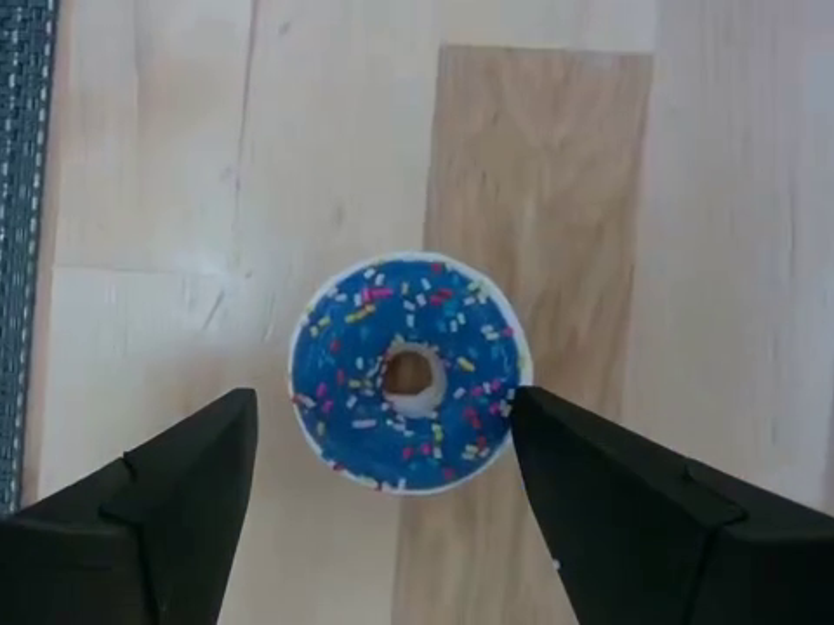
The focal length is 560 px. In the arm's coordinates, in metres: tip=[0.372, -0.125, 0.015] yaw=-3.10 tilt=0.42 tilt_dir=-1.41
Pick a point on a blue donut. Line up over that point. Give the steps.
Blue donut: pixel (409, 302)
Where the gripper would land: (389, 416)
Error right in the picture ≈ 0.004 m
Error up in the picture ≈ 0.022 m
Picture right, in the arm's axes = (cos(yaw), sin(yaw)) = (cos(-3.10), sin(-3.10)) = (-0.999, -0.042)
Picture up, in the arm's axes = (-sin(yaw), cos(yaw)) = (0.042, -0.999)
Move = error right · picture right + error up · picture up = 0.004 · (-0.999, -0.042) + 0.022 · (0.042, -0.999) = (-0.003, -0.022) m
Goal = tip + move = (0.372, -0.125) + (-0.003, -0.022) = (0.369, -0.147) m
Distance to move = √((-0.003)² + (-0.022)²) = 0.022 m
Lined up to begin with (within 0.02 m)? 0.022 ≥ 0.02, so no
